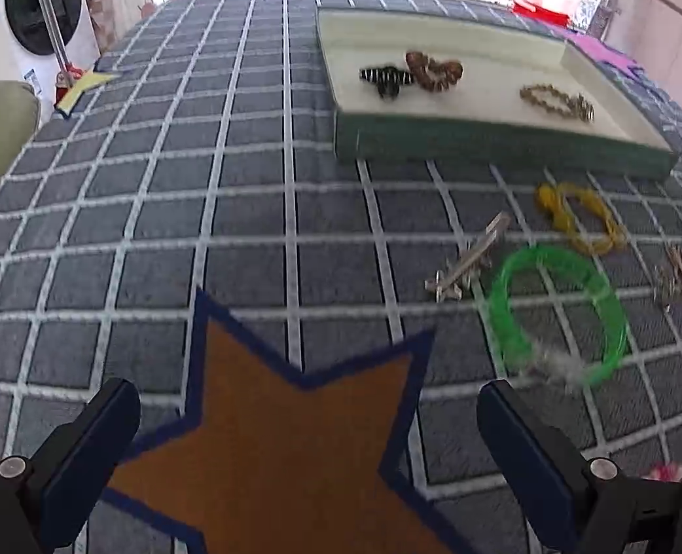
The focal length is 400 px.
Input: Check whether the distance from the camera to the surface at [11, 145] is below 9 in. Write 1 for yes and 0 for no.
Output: 0
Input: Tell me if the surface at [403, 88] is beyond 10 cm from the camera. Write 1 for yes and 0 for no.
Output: 1
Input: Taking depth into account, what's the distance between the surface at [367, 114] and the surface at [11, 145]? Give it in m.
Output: Approx. 0.514 m.
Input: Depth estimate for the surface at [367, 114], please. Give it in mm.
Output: Approx. 205 mm.
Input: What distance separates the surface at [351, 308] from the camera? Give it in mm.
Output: Approx. 173 mm.
